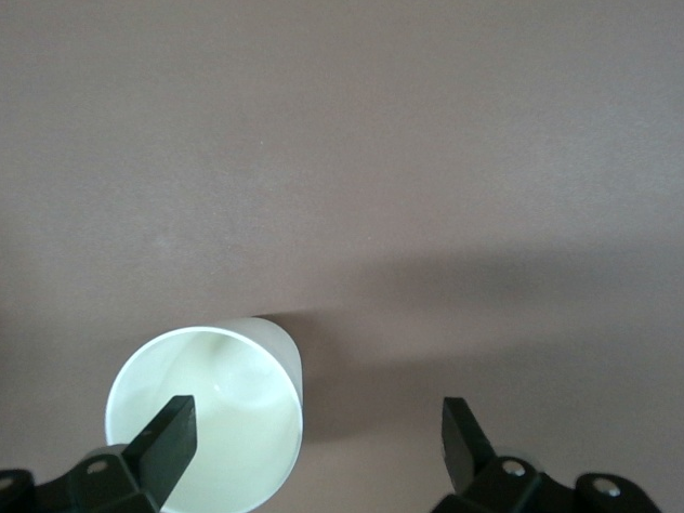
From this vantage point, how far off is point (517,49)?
9.3 in.
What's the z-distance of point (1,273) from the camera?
9.6 in.
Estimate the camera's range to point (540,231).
9.4 in.
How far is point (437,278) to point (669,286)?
5.2 in.
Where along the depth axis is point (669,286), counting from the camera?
9.3 in.
